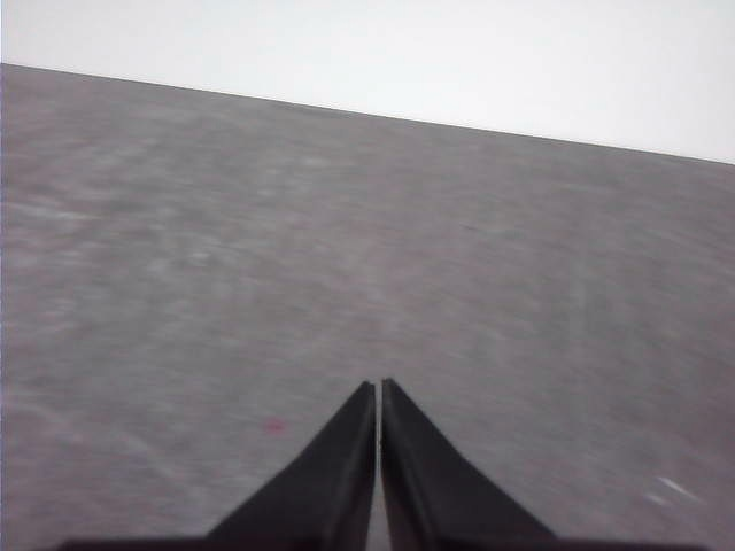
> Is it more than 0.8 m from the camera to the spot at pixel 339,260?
No
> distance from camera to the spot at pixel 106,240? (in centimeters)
37.7 cm, roughly.
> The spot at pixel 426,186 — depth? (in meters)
It's roughly 0.515 m from the lens.
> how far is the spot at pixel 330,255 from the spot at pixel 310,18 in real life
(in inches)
I get 15.7 in.
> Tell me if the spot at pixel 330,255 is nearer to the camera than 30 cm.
No
